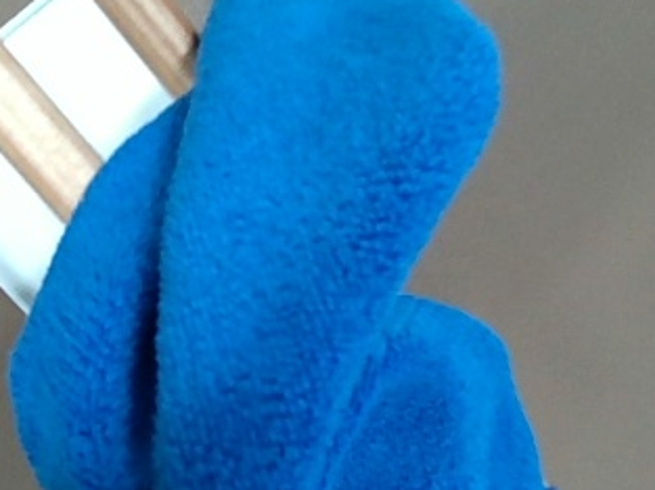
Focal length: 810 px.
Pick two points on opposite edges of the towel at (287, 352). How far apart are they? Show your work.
Real span ≈ 7.8 cm
Opposite edges: (10, 389), (485, 326)
Span in pixels = √((485 − 10)² + (389 − 326)²) = 479 px
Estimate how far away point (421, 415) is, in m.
0.13
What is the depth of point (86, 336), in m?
0.11
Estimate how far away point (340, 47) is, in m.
0.11
